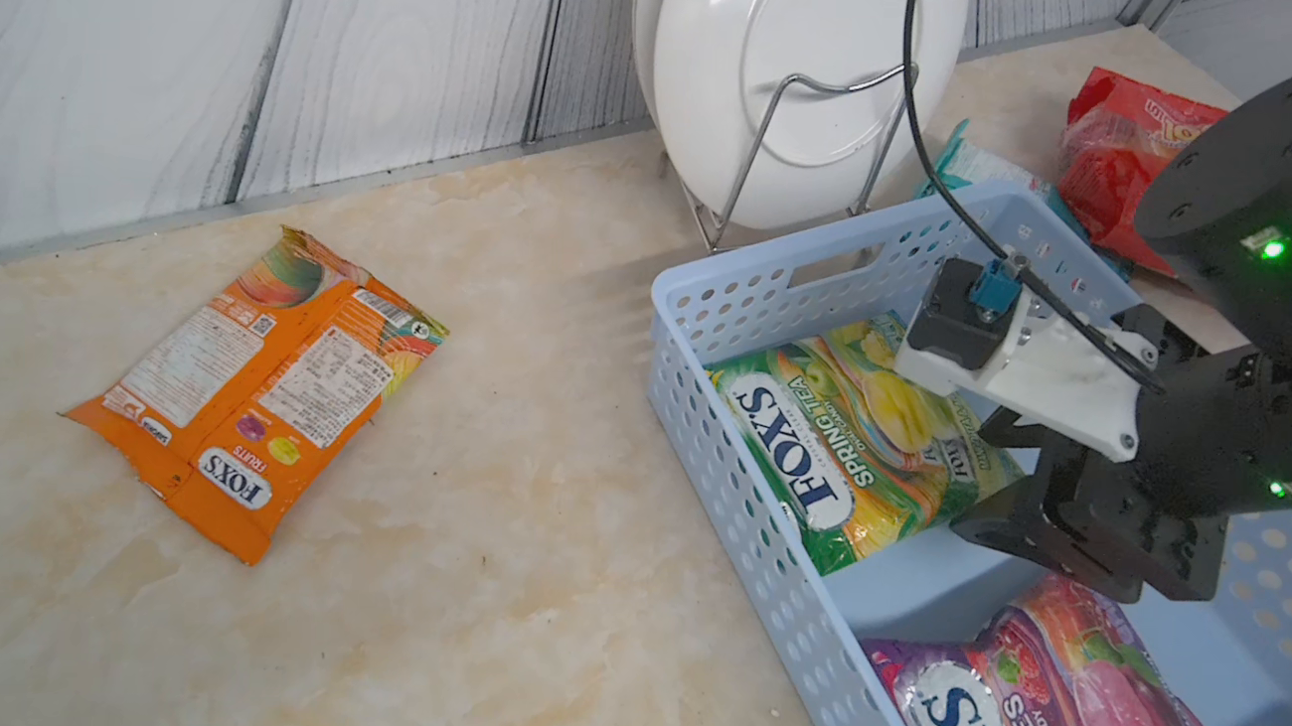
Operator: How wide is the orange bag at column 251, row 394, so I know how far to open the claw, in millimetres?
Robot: around 156 millimetres
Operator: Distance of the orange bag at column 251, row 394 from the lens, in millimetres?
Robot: around 357 millimetres
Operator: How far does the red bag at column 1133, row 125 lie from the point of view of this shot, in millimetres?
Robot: around 472 millimetres
